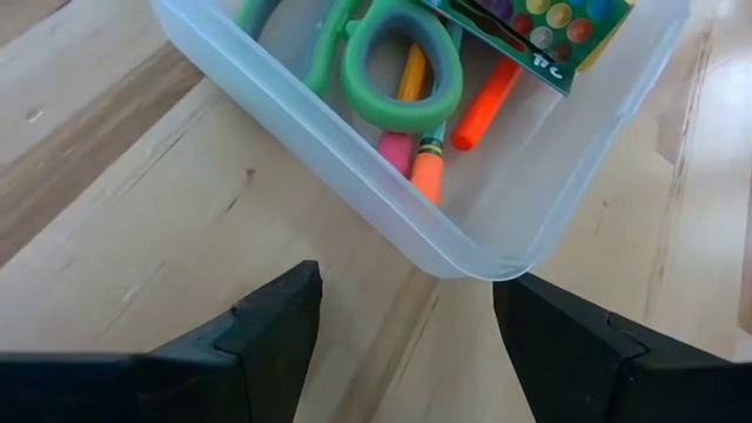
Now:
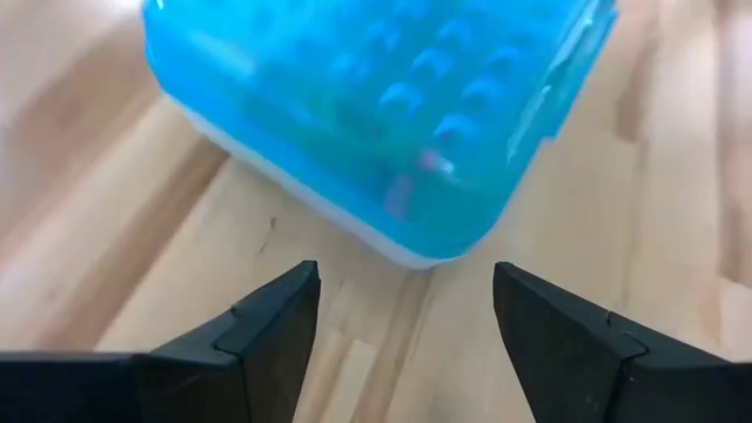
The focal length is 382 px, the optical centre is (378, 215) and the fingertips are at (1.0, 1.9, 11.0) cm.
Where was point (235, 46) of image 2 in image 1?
out of view
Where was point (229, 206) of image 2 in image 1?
[197, 140]
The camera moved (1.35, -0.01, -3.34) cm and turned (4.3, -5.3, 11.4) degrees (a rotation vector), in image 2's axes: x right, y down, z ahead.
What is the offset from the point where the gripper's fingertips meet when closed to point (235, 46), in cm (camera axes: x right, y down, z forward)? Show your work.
Same point in image 1: out of view, so can't triangulate
Depth ≈ 10.4 cm
Right of the camera = (x - centre x) * depth / focal length = (235 - 378) * 10.4 / 382 = -3.9 cm
Down from the camera = (y - centre y) * depth / focal length = (46 - 215) * 10.4 / 382 = -4.6 cm
Offset = (right, down, depth) - fingertips = (-3.9, -4.6, 10.4) - (1.0, 1.9, 11.0) = (-4.9, -6.5, -0.6) cm
Would closing now pinch that exact spot? no
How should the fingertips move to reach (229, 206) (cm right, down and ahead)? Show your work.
Same point in image 1: (197, 140)
Lens distortion: small
Corrected for the turn = (197, 140) rotated by (-4.3, 5.3, -11.4) degrees = (232, 203)
Parallax in x = 232 - 229 = 3 px, too small to triangulate
Depth ≈ 15.1 cm
Right of the camera = (x - centre x) * depth / focal length = (229 - 378) * 15.1 / 382 = -5.9 cm
Down from the camera = (y - centre y) * depth / focal length = (206 - 215) * 15.1 / 382 = -0.4 cm
Offset = (right, down, depth) - fingertips = (-5.9, -0.4, 15.1) - (1.0, 1.9, 11.0) = (-6.9, -2.3, 4.1) cm
Would closing now pinch that exact spot? no
